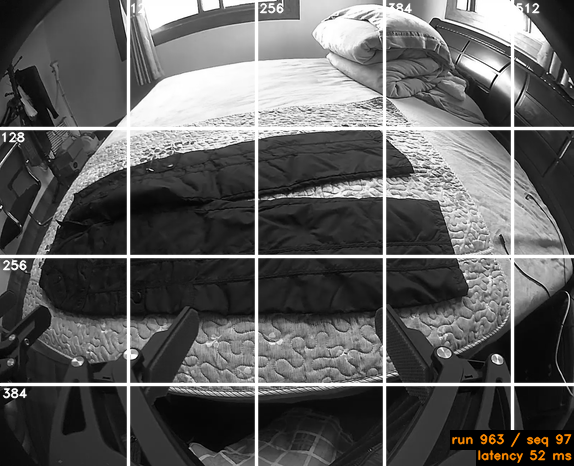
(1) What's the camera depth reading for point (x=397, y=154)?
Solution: approximately 45.4cm
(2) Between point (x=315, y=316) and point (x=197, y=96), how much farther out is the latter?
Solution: approximately 51.4cm
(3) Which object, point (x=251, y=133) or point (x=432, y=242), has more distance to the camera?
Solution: point (x=251, y=133)
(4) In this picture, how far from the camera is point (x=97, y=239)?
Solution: approximately 34.5cm
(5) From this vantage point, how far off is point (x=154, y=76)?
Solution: approximately 125.5cm
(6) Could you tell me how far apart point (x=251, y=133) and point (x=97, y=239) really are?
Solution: approximately 48.8cm
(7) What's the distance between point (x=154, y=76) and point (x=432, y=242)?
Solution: approximately 225.7cm
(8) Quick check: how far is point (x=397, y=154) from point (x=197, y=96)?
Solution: approximately 92.4cm
